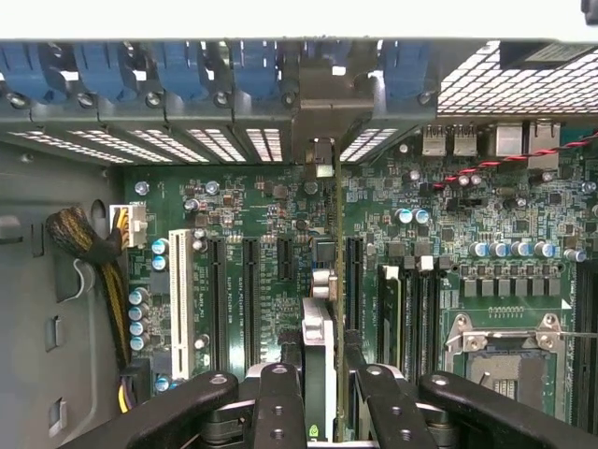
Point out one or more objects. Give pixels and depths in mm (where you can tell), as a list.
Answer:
- CPU socket [505, 355]: 224 mm
- gpu [329, 281]

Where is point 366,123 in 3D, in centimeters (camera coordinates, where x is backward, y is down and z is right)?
(-11.7, -3.4, 2.2)

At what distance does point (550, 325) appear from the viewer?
0.225m

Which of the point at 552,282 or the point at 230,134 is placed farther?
the point at 552,282

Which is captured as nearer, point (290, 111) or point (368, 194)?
point (290, 111)

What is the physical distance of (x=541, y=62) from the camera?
9.0cm

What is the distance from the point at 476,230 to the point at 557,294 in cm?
6.1

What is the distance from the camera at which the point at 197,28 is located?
68mm

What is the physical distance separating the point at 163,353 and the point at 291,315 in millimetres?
79

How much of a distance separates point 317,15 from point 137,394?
20.9 cm

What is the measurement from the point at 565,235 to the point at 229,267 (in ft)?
0.677

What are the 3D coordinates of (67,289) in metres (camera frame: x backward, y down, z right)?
(-0.173, 0.029, -0.109)

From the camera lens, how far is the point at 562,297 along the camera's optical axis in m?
0.226

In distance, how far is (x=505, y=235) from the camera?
223mm

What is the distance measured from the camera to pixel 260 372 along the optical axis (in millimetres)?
111

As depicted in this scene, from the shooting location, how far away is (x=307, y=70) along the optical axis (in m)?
0.106

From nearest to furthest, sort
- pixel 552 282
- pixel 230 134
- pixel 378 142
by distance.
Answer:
pixel 230 134, pixel 378 142, pixel 552 282

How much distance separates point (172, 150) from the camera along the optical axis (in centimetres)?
16.6
